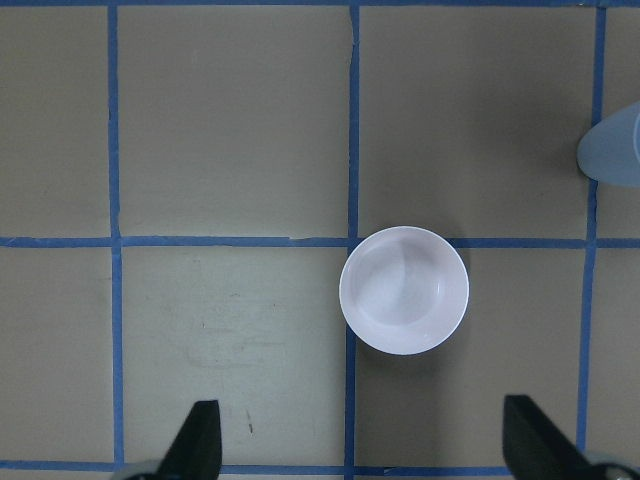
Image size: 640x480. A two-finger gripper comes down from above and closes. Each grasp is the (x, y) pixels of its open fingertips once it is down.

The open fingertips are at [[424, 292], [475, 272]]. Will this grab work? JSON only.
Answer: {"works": true}

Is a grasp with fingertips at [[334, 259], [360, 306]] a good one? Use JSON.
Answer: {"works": false, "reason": "slips"}

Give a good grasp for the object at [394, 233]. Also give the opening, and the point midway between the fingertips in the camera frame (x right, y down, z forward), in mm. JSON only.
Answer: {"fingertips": [[416, 268], [450, 234]], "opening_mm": 47, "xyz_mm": [108, 10, 454]}

